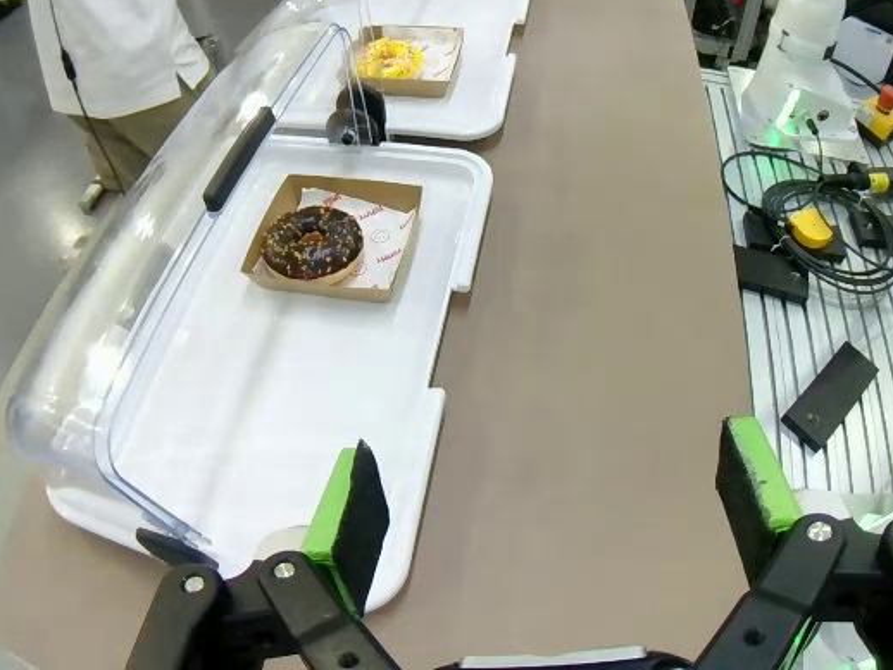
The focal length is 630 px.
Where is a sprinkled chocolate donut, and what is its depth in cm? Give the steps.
Pixel: (312, 243)
Opposite edges: (265, 239), (363, 246)
Apparent size = sqrt((363 - 265)^2 + (246 - 239)^2) = 98 px
True size ≈ 9.1 cm
Distance = focal length * true size / apparent size = 630 * 9.1 / 98 = 58.5 cm
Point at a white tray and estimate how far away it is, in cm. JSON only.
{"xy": [256, 381], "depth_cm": 48.6}
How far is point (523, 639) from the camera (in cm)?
36.8
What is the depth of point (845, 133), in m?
0.939
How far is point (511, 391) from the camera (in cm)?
49.3
